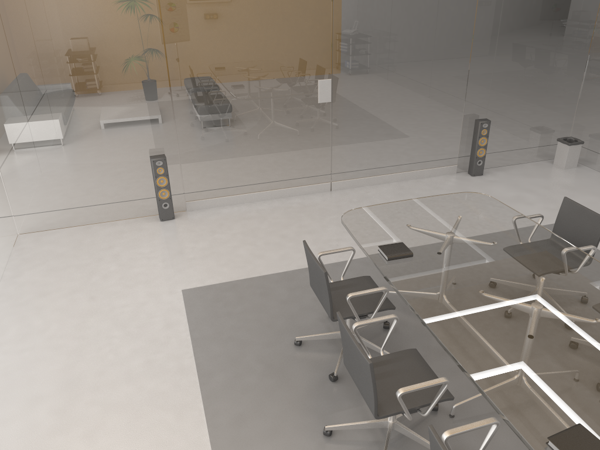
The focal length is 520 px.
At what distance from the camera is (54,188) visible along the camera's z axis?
17.3ft

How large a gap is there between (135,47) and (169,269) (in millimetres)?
2132

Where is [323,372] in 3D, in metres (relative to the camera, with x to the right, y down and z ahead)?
(0.16, 0.99, 3.48)

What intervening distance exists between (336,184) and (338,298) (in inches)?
113

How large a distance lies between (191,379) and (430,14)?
178 inches

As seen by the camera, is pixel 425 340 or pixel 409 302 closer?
pixel 409 302

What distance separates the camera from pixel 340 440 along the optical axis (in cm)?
299

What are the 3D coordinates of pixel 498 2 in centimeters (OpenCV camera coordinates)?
(223, -250, 584)

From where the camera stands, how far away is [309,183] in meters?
6.10

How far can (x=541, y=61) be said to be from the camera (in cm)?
634

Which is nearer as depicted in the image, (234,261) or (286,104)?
(234,261)

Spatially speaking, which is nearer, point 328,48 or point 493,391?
point 493,391

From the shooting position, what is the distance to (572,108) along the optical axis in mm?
6781

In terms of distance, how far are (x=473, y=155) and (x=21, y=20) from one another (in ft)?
16.6

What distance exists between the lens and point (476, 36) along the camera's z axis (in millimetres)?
5936

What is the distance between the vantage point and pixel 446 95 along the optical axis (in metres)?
6.14

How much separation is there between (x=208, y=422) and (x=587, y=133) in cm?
605

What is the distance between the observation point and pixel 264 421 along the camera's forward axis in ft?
10.3

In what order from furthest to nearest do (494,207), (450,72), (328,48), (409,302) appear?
(450,72), (328,48), (494,207), (409,302)

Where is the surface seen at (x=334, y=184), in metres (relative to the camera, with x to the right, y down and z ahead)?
(0.42, -0.49, 6.20)

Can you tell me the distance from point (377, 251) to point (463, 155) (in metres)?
3.64

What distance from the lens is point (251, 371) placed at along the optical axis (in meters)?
3.51

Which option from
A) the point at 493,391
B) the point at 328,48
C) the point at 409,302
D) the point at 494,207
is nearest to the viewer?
the point at 493,391
